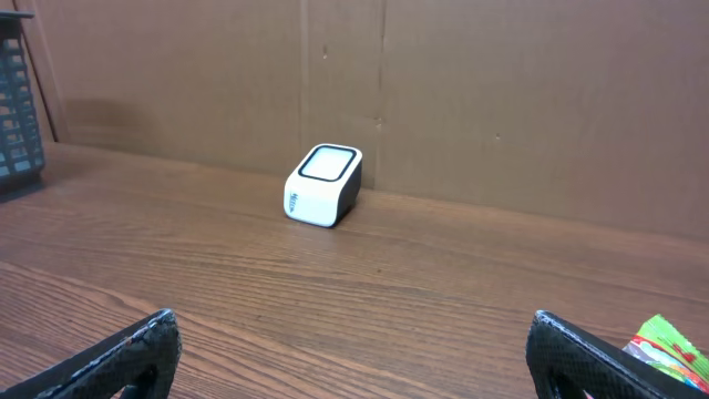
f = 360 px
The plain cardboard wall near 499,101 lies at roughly 54.1 cm from the camera.
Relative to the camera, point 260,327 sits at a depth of 34.6 cm.
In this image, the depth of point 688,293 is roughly 40.9 cm.
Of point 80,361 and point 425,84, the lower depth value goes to point 80,361.
